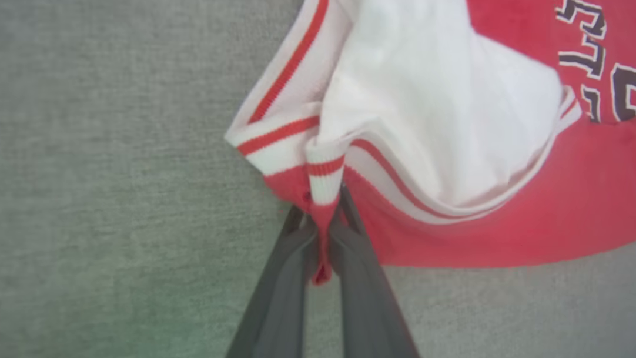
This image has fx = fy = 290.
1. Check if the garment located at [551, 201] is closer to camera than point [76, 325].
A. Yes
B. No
B
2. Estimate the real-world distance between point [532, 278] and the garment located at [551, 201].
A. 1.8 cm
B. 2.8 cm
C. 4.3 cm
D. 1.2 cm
C
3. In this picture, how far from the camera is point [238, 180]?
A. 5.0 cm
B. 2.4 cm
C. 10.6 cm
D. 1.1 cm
C
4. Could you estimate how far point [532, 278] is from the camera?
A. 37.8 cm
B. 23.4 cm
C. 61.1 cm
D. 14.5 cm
D
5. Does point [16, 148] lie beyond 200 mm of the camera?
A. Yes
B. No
B
